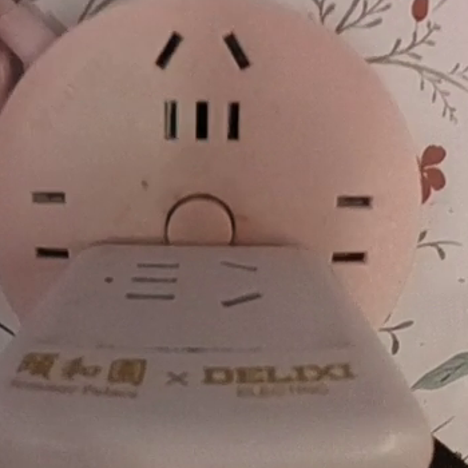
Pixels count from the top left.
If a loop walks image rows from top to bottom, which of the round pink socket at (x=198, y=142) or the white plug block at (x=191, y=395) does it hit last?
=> the white plug block
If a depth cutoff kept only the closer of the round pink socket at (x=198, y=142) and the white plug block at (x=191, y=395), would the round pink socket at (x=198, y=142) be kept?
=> no
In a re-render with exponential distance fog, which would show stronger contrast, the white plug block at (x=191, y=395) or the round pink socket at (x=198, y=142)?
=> the white plug block
